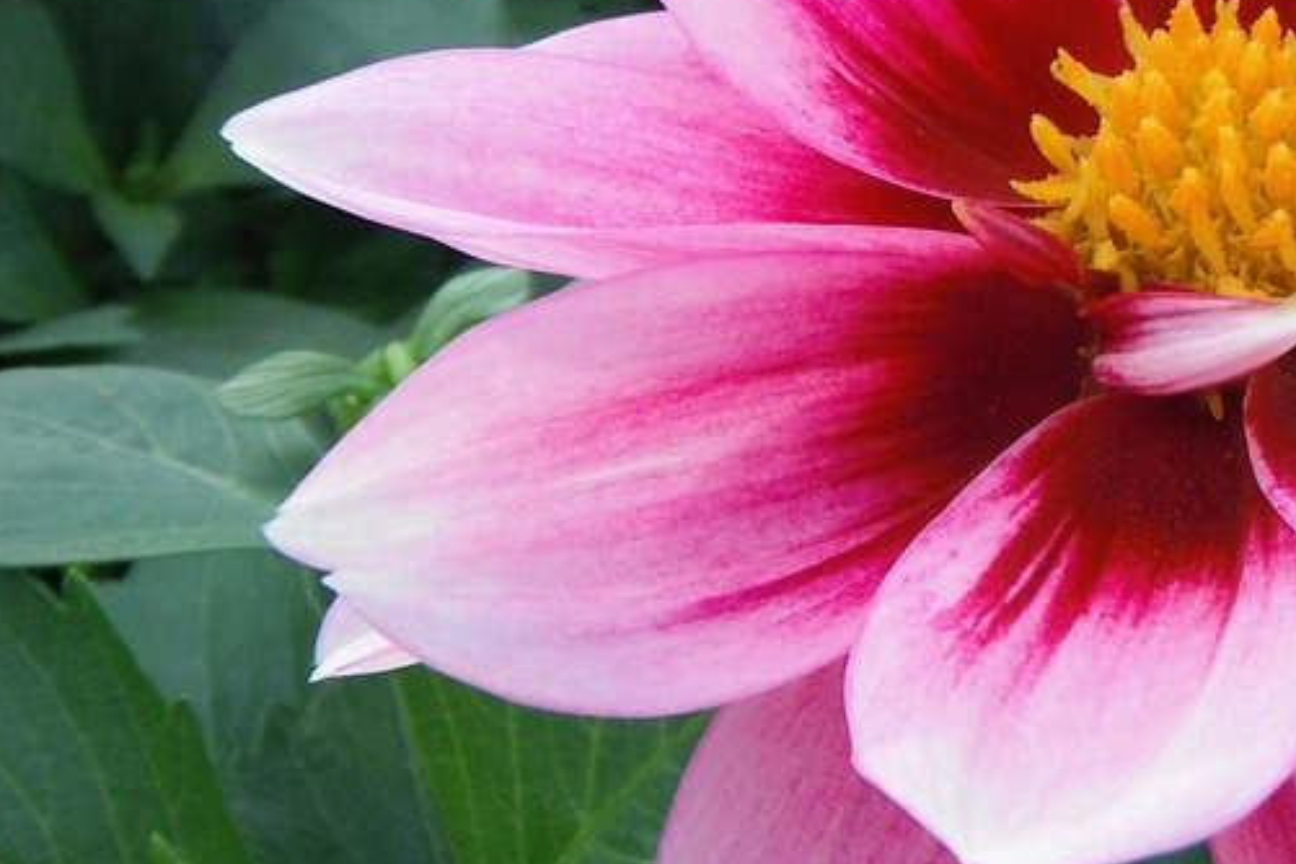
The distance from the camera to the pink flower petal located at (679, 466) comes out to 16 centimetres.
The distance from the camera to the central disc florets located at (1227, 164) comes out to 18 centimetres.
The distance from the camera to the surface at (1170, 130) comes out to 18 centimetres.
